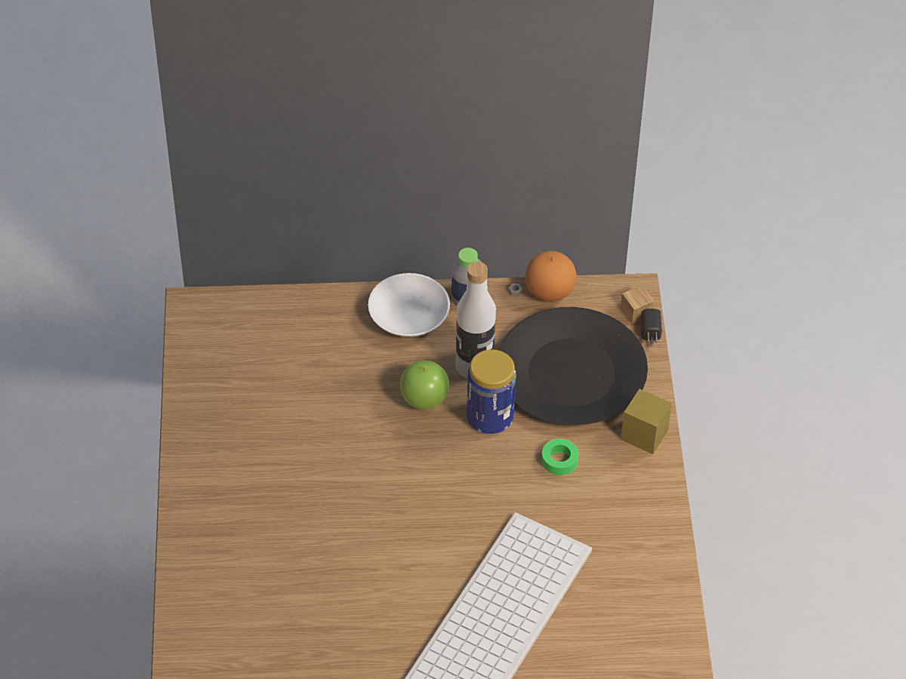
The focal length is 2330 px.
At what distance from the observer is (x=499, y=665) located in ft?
10.839

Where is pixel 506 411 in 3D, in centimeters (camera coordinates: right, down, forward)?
(8.2, 11.0, 354.7)

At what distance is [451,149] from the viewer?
13.311 ft

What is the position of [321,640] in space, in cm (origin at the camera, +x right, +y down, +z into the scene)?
(-19.0, 43.4, 334.5)

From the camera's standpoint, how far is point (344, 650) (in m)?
3.335

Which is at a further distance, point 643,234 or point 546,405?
point 643,234

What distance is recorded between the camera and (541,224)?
4.221 m

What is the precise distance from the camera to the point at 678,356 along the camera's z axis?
461.0 centimetres

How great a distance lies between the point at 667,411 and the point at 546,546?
288mm

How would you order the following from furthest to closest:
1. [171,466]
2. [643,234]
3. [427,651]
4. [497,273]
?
1. [643,234]
2. [497,273]
3. [171,466]
4. [427,651]

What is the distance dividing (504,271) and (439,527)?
94.6cm

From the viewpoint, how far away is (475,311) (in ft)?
11.585

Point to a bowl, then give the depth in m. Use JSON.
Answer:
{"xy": [408, 305], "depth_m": 3.739}

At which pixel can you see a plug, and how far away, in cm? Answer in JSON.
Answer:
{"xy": [651, 325], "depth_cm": 368.1}

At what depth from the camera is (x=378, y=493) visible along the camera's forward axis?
3510 millimetres

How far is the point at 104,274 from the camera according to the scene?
472.6cm

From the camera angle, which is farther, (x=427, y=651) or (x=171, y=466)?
(x=171, y=466)

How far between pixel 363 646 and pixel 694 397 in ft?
4.544

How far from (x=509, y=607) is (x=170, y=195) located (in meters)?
1.784
